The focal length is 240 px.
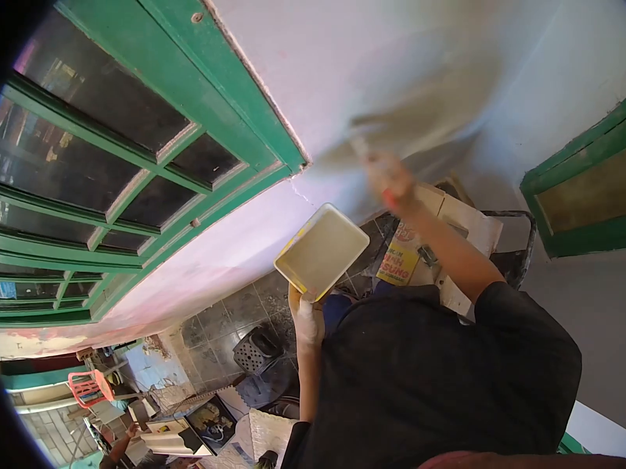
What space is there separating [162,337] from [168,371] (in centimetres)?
37.2

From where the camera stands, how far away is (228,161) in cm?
44.1

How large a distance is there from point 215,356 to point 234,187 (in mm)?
1616

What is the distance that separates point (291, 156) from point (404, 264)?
1.468ft

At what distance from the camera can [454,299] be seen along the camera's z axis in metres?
0.619

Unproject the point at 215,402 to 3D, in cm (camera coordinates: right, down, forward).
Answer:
(-65.2, 104.5, 115.6)

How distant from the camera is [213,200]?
50.6 cm

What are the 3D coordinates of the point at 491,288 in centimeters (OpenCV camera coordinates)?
(30.0, 9.4, 31.9)

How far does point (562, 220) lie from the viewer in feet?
1.743

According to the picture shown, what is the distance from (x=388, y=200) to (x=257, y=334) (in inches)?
51.10

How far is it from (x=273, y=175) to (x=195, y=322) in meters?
1.642

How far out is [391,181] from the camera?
1.341 ft

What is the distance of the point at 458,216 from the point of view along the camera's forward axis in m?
0.657

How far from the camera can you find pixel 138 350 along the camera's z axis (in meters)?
1.880

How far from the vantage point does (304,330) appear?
426 millimetres

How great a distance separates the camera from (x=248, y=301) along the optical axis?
158.7cm

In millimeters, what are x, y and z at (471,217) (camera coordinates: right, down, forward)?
(500, -54, 644)
